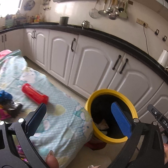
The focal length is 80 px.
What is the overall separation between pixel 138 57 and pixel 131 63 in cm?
6.5

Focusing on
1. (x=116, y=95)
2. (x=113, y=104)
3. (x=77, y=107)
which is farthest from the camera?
(x=116, y=95)

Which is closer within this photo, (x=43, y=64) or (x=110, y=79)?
(x=110, y=79)

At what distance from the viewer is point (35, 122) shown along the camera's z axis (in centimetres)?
6.9

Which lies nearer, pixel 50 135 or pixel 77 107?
pixel 50 135

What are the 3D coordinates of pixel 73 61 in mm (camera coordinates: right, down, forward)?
(-100, -210, 728)

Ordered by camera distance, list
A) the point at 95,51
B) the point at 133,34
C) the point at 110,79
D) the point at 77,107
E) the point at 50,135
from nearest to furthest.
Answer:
the point at 50,135 → the point at 77,107 → the point at 95,51 → the point at 110,79 → the point at 133,34

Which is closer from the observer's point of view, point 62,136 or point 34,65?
point 62,136

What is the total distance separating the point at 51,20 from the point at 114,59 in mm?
1579

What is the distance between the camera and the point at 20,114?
0.14 metres

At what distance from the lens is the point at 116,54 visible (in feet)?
1.67

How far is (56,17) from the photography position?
1080 millimetres

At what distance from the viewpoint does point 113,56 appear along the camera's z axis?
20.71 inches

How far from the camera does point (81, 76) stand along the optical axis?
76.0cm

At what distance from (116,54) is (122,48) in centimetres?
7.0

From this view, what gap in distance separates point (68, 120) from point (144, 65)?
1.855ft

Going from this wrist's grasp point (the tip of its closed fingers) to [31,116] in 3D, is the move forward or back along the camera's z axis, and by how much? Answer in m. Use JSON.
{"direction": "back", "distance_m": 0.062}

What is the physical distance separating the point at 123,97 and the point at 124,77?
0.731 feet

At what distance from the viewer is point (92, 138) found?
1.012 feet

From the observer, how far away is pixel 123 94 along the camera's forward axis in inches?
24.24

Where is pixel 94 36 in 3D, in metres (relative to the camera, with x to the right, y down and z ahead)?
(0.084, -0.347, 0.506)

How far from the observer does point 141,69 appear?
45.0 cm

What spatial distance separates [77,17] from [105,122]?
4.653 ft

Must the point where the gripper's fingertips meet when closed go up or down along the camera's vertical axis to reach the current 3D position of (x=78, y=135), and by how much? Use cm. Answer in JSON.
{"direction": "down", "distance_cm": 9.1}

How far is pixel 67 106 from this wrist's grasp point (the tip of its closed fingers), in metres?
0.10

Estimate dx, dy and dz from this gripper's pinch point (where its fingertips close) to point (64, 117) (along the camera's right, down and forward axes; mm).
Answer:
(-39, 55, 56)

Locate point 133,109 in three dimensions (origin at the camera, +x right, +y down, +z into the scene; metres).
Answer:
(0.260, 0.131, 0.339)
